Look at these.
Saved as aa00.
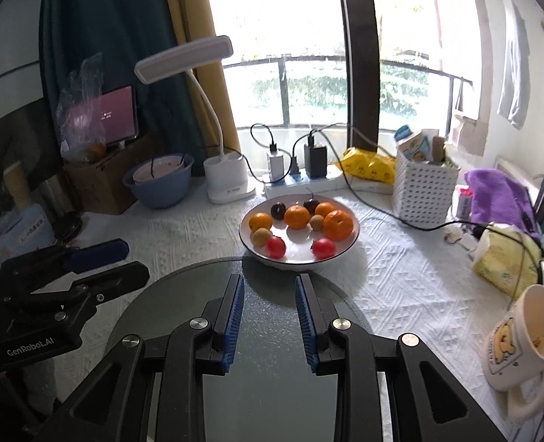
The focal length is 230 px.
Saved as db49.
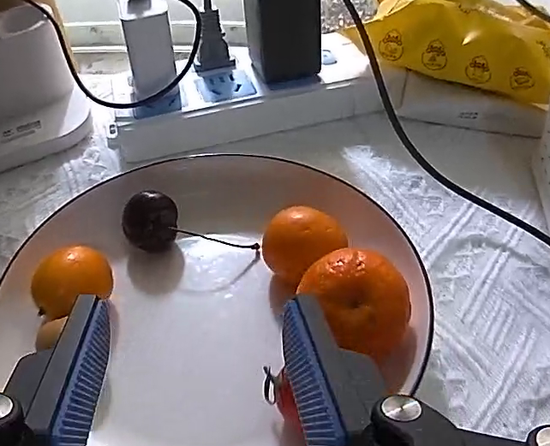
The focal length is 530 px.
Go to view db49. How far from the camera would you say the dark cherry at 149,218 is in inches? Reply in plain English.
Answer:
The depth of the dark cherry at 149,218 is 9.4 inches.
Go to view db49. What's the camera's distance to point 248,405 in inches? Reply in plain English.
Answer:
The camera's distance to point 248,405 comes out to 7.6 inches.
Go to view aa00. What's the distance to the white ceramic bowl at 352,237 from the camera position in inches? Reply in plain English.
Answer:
The z-distance from the camera to the white ceramic bowl at 352,237 is 11.8 inches.
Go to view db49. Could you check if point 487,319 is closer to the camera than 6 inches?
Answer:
No.
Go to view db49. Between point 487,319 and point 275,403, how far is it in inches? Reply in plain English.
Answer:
Measured point to point, point 275,403 and point 487,319 are 4.2 inches apart.
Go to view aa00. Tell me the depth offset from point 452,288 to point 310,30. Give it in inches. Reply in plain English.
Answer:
The depth of point 310,30 exceeds that of point 452,288 by 36.7 inches.
